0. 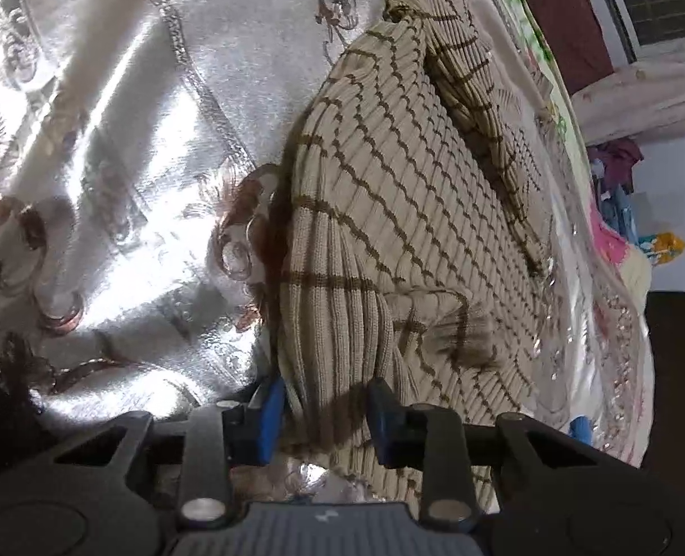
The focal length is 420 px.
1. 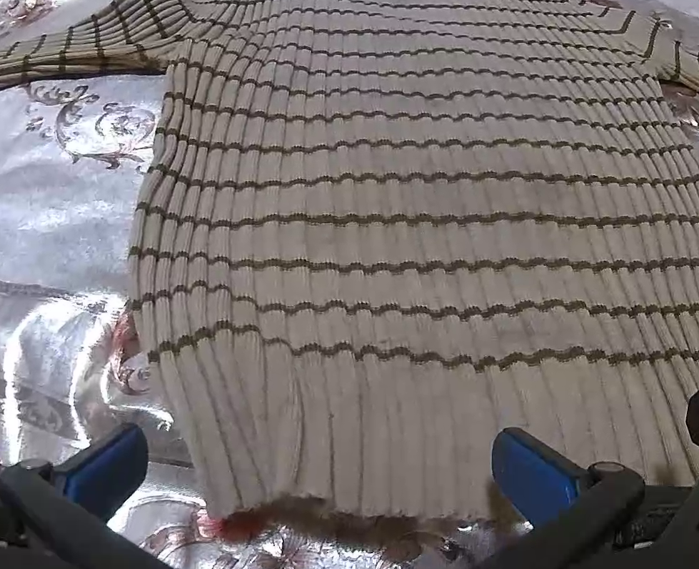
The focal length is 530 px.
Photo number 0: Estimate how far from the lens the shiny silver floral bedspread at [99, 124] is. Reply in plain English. The shiny silver floral bedspread at [99, 124] is at a depth of 11.0 centimeters.
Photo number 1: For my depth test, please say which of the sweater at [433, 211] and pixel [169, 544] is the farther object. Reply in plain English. Comparing pixel [169, 544] and the sweater at [433, 211], the more distant object is the sweater at [433, 211].
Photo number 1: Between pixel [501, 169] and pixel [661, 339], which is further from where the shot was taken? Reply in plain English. Of pixel [661, 339] and pixel [501, 169], the more remote from the camera is pixel [501, 169].
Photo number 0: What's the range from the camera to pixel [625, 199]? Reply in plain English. The scene depth at pixel [625, 199] is 151.1 centimeters.
